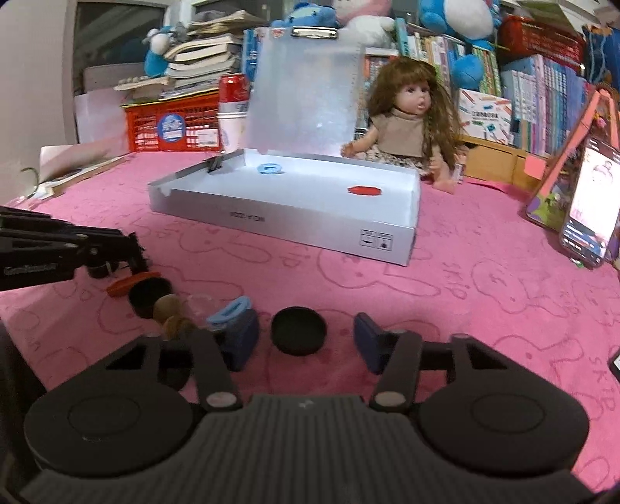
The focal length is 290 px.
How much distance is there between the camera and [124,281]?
0.610ft

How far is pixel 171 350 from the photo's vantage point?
7.8cm

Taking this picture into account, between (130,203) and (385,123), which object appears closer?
(130,203)

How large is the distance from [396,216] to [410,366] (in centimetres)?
27.2

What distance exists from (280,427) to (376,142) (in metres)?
0.534

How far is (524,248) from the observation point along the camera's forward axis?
27.0 cm

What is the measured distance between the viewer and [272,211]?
254mm

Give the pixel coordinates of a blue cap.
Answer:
[229,310]

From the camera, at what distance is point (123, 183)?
42.7 centimetres

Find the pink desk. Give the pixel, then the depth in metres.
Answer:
(465, 271), 0.229 metres

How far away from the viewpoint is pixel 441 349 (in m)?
0.078

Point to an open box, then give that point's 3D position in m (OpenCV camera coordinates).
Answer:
[271, 216], at (-0.032, -0.027, 0.257)

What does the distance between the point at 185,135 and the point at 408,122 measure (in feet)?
1.739

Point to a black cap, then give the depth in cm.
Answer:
(298,335), 16.1 cm

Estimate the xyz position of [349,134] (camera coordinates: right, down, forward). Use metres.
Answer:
(0.080, -0.211, 0.508)

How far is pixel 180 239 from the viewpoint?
0.262m

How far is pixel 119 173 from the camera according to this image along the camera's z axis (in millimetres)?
499

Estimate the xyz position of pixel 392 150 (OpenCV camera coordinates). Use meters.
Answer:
(0.153, -0.173, 0.482)

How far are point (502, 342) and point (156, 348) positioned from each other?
19.7 centimetres

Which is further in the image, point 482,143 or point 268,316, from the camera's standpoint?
point 482,143
